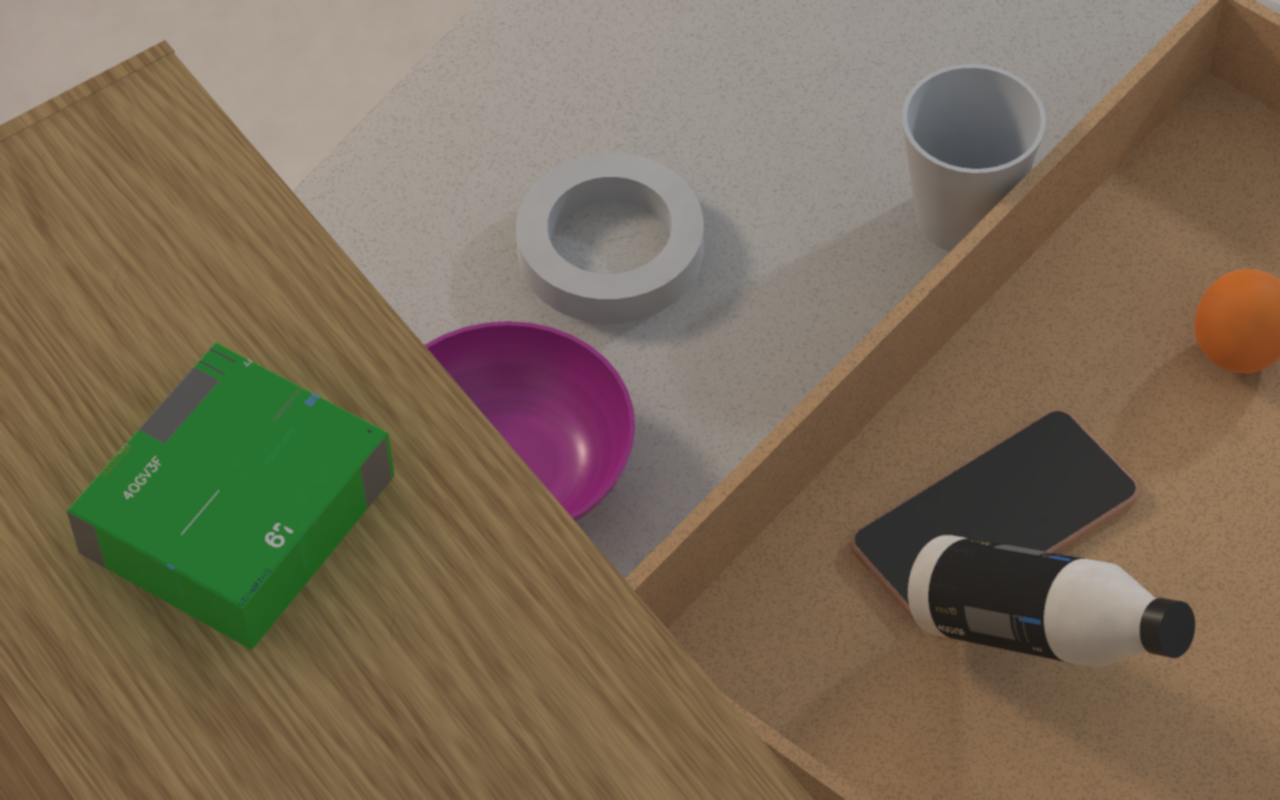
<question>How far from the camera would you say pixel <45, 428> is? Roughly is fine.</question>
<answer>approx. 4 ft</answer>
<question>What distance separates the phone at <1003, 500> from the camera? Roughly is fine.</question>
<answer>approx. 6 ft</answer>
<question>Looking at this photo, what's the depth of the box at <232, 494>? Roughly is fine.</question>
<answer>approx. 3 ft</answer>
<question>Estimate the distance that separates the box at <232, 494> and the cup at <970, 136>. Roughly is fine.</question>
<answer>approx. 3 ft</answer>
